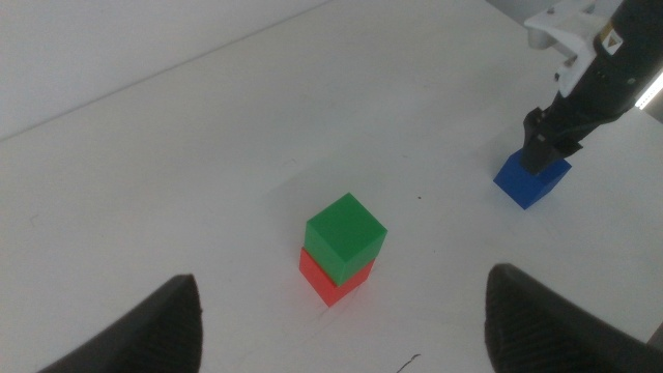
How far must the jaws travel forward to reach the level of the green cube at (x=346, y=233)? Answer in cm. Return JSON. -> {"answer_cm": 25.2}
